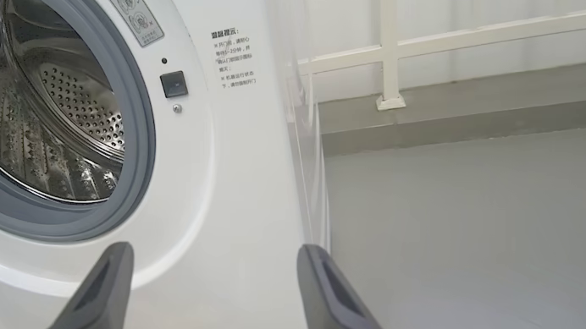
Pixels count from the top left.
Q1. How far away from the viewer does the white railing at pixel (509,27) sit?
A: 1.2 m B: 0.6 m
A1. A: 1.2 m

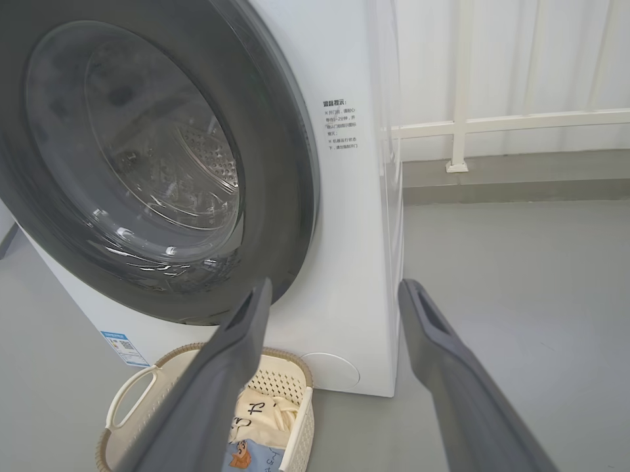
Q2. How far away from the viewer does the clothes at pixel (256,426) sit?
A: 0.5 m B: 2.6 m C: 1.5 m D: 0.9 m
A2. A: 0.5 m

